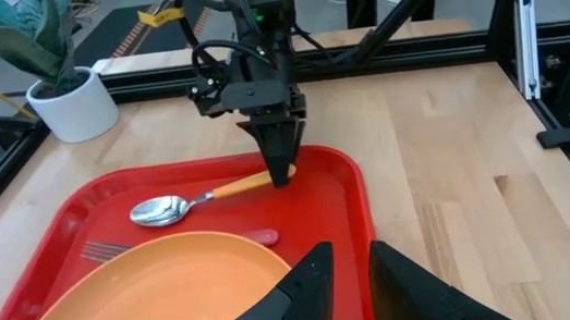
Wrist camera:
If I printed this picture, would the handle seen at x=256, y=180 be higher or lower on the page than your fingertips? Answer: higher
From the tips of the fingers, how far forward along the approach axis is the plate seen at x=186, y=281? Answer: 19.1 centimeters
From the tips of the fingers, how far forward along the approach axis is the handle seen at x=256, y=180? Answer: 30.6 centimeters
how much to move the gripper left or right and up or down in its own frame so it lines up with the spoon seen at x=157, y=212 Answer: left: 19.5 centimeters; down: 9.6 centimeters
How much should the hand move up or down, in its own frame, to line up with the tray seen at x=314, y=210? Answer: down: 8.9 centimeters
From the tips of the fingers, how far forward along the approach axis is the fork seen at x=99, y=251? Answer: 24.2 centimeters
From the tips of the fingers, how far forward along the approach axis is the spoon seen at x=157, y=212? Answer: 27.5 centimeters
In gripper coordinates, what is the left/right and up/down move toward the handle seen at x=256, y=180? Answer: left: 8.6 centimeters; down: 6.6 centimeters
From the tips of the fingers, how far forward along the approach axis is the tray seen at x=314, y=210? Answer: 26.6 centimeters
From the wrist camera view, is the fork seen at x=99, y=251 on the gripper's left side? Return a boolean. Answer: true
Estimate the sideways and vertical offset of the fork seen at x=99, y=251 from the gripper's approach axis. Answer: left: 25.0 centimeters; down: 12.9 centimeters
